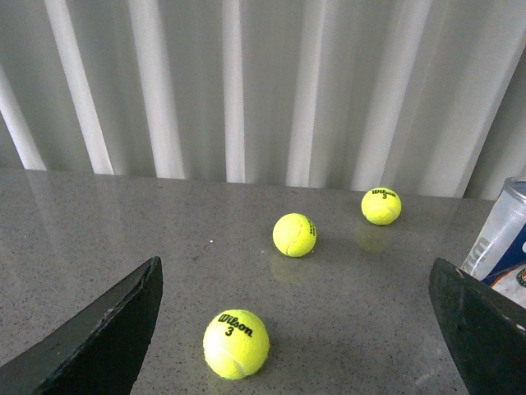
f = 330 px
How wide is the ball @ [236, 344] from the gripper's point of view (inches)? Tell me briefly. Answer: The span of the ball @ [236, 344] from edge to edge is 2.7 in.
